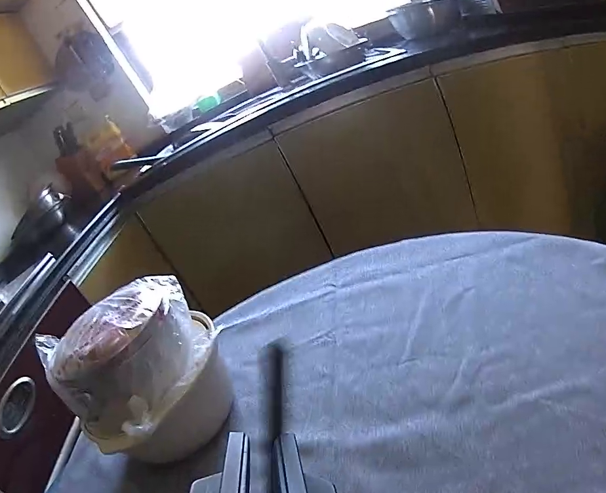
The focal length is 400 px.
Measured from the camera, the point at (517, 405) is 27.6 centimeters away.
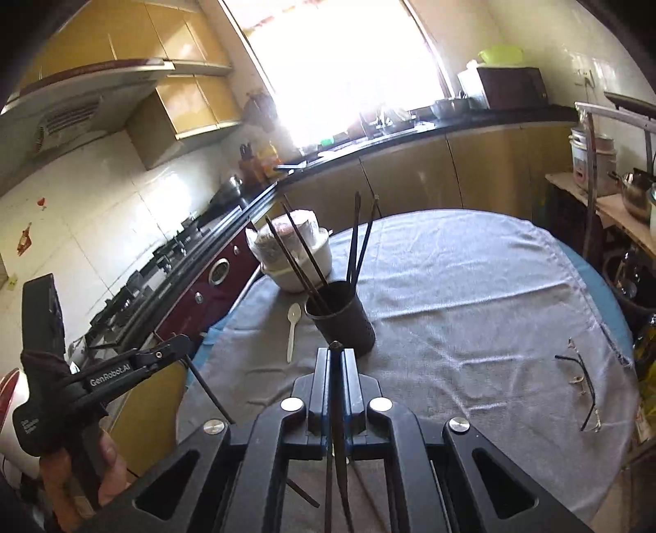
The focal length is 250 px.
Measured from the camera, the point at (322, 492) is 23.3 centimeters away.
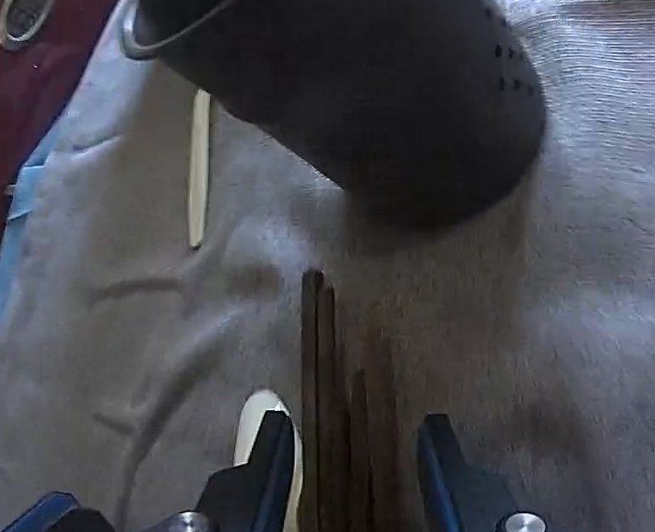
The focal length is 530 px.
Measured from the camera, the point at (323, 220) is 19.3 centimeters away.
